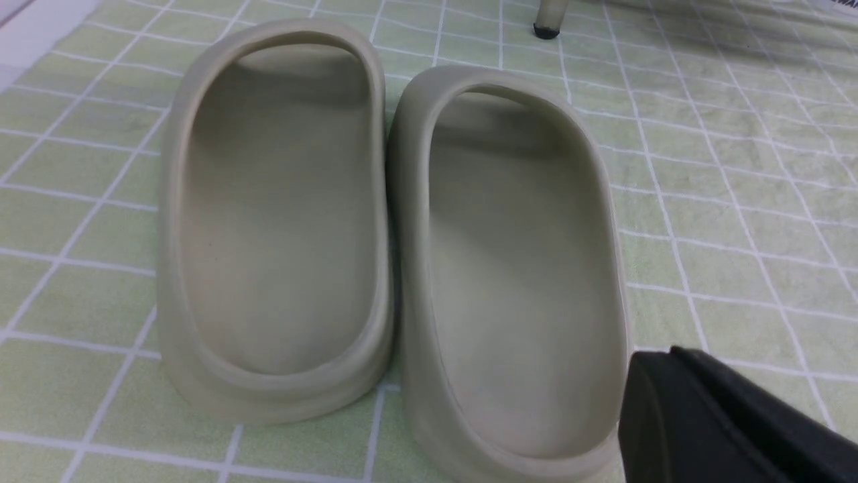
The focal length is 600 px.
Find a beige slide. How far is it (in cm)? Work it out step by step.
Pixel: (275, 329)
Edges: (160, 224), (386, 218)
Apparent size = sqrt((386 - 160)**2 + (224 - 218)**2) = 226 px
Physical size ~ 8.7 cm
Distance from the camera = focal length * physical size / apparent size = 600 * 8.7 / 226 = 23.1 cm
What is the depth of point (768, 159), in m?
0.41
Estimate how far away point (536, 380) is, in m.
0.23
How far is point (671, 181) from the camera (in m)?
0.37
